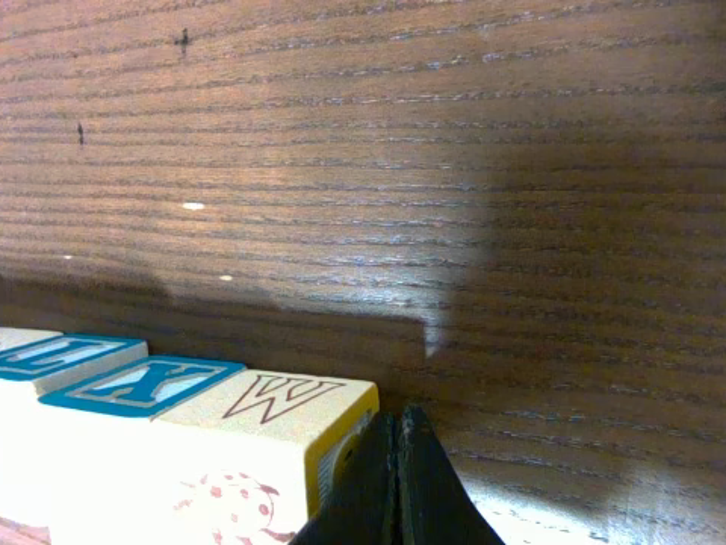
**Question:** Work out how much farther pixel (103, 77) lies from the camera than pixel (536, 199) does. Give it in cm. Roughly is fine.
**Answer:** 3

